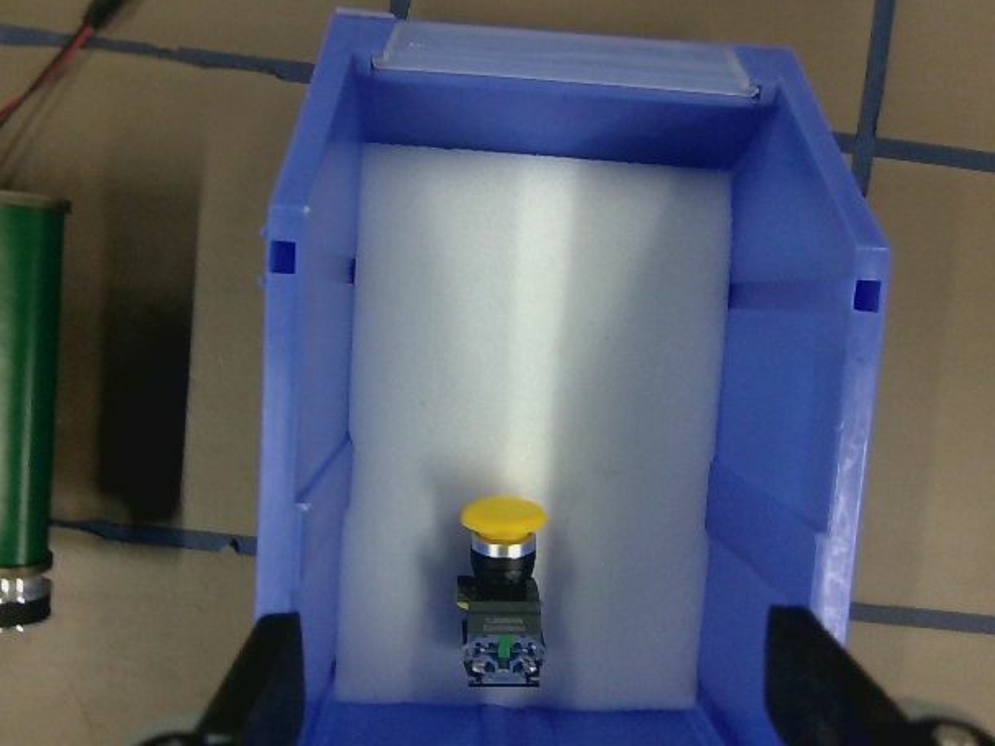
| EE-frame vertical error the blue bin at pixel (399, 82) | 15.0 cm up. |
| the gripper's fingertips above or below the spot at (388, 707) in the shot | Above. |
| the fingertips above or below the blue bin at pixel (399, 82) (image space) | Below. |
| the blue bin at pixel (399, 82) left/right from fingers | 4.3 cm left. |
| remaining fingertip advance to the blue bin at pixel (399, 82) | 17.0 cm. |
